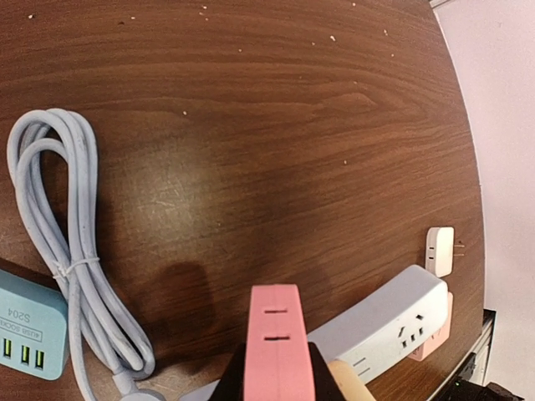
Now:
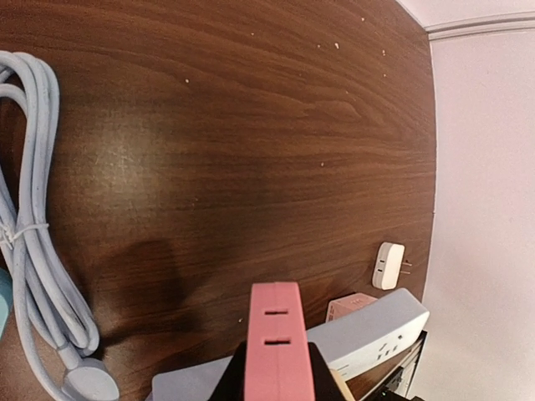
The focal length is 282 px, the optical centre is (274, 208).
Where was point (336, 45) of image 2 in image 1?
[332, 38]
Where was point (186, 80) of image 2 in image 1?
[184, 112]
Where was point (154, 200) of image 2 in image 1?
[176, 232]
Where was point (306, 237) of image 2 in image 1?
[343, 240]
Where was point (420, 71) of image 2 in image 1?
[430, 41]
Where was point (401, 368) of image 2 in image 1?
[473, 354]
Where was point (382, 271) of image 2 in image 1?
[433, 258]
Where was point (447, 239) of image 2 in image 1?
[499, 210]
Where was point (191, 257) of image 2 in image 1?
[225, 281]
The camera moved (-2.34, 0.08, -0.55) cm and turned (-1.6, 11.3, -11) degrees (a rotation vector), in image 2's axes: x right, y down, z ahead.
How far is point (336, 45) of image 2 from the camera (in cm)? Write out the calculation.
Match in image 1: (332, 38)
Lens distortion: too large to triangulate
Depth by eye ≈ 26.6 cm
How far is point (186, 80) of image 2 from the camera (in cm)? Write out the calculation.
Match in image 1: (184, 112)
Lens distortion: too large to triangulate
Depth by eye ≈ 17.2 cm
